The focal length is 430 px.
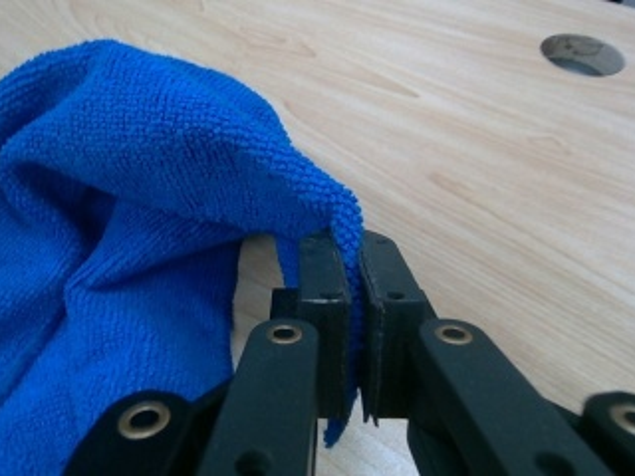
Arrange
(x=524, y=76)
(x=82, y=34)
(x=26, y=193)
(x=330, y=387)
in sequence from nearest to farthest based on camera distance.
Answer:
1. (x=330, y=387)
2. (x=26, y=193)
3. (x=524, y=76)
4. (x=82, y=34)

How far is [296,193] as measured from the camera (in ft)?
0.356

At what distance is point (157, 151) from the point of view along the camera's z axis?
0.105 m

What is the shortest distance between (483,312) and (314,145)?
113mm

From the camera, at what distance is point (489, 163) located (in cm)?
21.5

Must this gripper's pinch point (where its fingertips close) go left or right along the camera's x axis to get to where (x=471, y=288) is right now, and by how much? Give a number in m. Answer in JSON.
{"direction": "right", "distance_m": 0.055}

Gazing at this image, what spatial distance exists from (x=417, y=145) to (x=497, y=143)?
0.136ft

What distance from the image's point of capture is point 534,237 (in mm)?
188

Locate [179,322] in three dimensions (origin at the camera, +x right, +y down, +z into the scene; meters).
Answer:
(-0.042, 0.025, 0.129)

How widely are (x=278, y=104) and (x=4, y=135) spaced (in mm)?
143

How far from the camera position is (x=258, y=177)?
11.0 cm

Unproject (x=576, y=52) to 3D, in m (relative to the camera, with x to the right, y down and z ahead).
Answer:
(0.167, -0.120, 0.281)

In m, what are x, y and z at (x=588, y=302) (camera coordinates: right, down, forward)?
(0.105, 0.025, 0.169)

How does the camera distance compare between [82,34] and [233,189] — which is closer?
[233,189]

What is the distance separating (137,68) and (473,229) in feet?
0.475

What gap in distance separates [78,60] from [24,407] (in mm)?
95

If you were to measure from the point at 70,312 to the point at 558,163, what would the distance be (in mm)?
221

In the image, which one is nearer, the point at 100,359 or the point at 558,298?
the point at 100,359

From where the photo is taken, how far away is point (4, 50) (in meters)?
0.268

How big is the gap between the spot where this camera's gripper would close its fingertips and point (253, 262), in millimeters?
72

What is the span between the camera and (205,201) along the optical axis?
12.3cm

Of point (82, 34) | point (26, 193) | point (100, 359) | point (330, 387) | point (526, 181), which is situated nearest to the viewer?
point (330, 387)

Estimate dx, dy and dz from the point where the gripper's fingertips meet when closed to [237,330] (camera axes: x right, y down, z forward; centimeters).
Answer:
(-3.5, 2.8, 4.6)

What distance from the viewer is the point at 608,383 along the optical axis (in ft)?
0.493

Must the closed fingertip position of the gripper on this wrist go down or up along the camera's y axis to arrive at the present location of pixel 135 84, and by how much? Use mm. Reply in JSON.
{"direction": "up", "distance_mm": 46}

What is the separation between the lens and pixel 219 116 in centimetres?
10.3

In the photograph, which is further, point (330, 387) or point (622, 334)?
point (622, 334)
